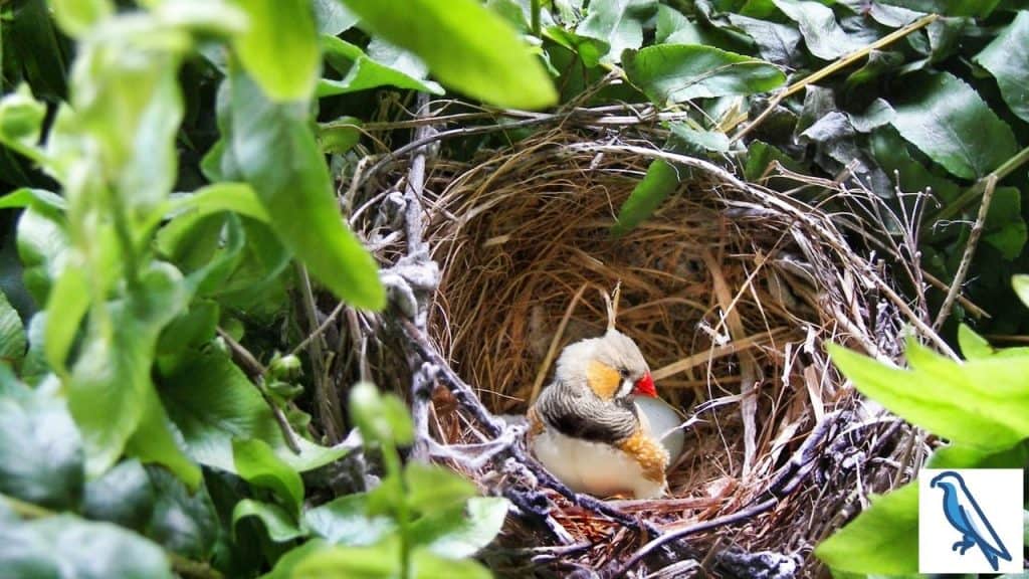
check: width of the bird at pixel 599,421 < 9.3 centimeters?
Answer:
Yep.
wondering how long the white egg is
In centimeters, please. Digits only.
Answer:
3
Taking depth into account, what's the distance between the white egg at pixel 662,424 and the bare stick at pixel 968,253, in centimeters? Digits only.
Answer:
20
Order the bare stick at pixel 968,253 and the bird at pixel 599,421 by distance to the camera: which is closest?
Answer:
bare stick
